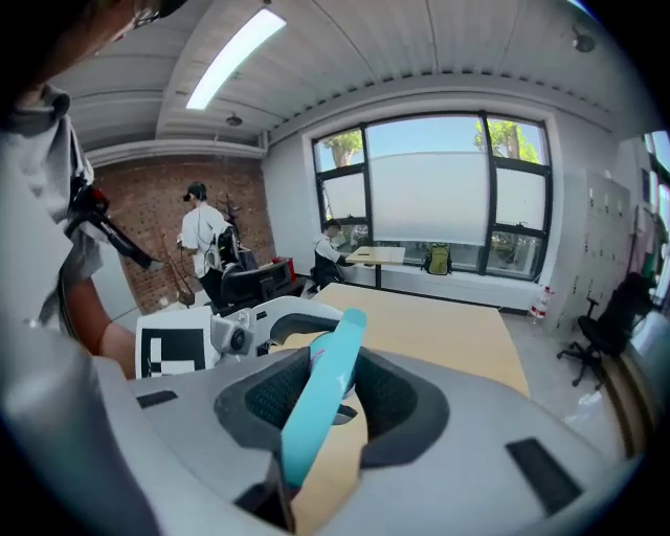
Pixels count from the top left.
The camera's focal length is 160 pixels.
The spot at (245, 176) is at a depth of 8.2 feet.
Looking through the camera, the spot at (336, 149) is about 7.3 feet away.
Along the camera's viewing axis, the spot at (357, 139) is 6.6 feet out.
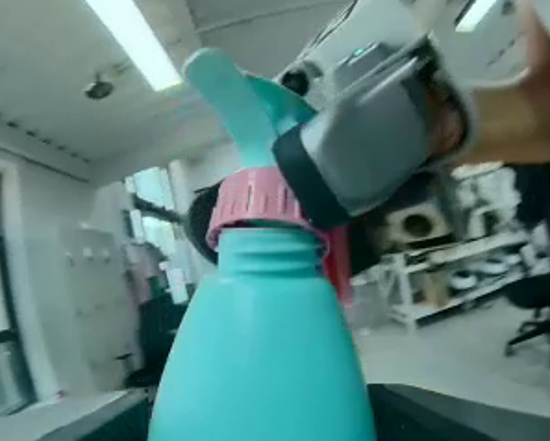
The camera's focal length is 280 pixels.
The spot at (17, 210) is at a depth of 6.5 feet.
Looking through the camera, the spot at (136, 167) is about 10.7 feet away.
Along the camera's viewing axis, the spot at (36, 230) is 7.0 feet out.
